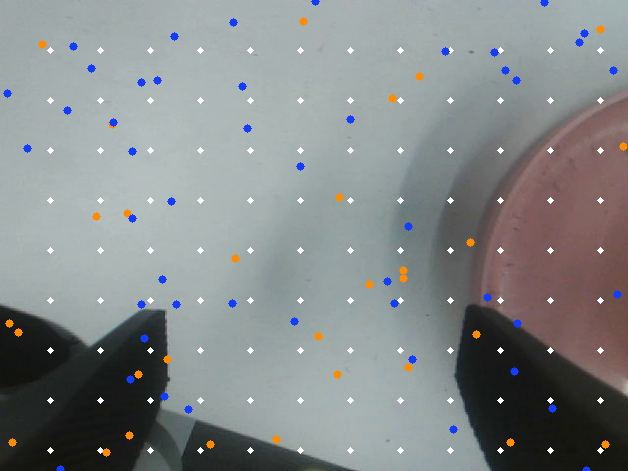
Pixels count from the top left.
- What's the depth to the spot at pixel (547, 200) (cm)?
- 24.2 centimeters.
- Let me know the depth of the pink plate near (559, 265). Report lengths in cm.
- 24.8 centimeters.
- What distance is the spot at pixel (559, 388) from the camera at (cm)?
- 8.1 centimeters.
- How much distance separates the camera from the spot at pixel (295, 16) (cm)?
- 22.6 centimeters.
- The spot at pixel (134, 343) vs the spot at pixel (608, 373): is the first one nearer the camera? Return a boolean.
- True
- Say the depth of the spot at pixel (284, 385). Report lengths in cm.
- 24.4 centimeters.
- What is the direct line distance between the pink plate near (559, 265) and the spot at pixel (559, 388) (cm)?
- 18.7 centimeters.
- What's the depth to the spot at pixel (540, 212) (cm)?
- 24.3 centimeters.
